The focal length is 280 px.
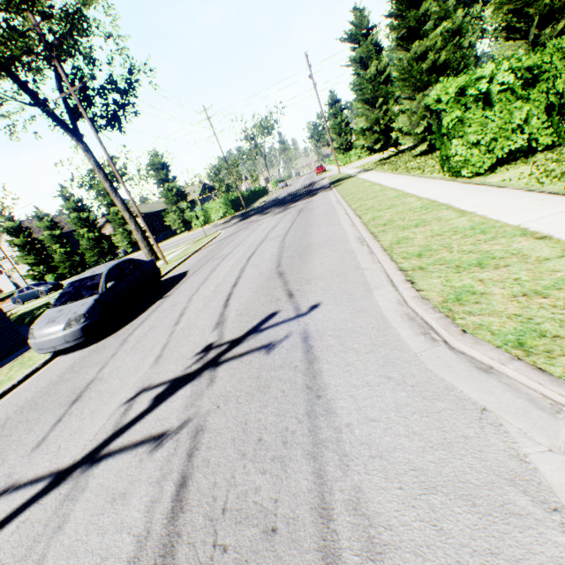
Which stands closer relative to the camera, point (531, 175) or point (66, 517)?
point (66, 517)

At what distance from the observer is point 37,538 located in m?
2.58

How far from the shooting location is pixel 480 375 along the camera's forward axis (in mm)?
2432

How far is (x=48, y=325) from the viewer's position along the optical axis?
730 centimetres

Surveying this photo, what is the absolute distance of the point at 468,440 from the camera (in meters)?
2.00

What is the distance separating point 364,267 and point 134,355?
4967 mm

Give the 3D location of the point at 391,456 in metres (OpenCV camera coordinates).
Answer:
(0.81, 1.29, 2.09)

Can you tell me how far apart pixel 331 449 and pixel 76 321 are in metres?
7.67

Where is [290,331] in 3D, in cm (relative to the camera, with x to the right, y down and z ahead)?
(12, 76, 437)

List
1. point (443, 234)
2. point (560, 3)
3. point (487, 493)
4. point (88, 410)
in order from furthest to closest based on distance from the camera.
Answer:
point (560, 3) > point (443, 234) > point (88, 410) > point (487, 493)

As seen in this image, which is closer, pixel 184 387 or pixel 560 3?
pixel 184 387

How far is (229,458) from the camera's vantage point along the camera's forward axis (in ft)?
8.55

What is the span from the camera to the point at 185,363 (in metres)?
4.65

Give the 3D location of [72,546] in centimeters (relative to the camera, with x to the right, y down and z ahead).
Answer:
(-177, 223, 239)

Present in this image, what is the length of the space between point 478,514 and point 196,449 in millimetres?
2377

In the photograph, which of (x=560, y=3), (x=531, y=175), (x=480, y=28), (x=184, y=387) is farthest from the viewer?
(x=480, y=28)

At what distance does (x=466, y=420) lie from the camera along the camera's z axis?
6.99 feet

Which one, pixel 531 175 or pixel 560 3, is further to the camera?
pixel 560 3

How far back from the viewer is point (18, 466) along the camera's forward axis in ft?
12.3

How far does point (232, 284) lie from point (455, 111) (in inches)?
313

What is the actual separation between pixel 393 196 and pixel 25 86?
20421mm

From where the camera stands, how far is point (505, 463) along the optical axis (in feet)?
5.90

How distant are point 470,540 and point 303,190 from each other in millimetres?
32433
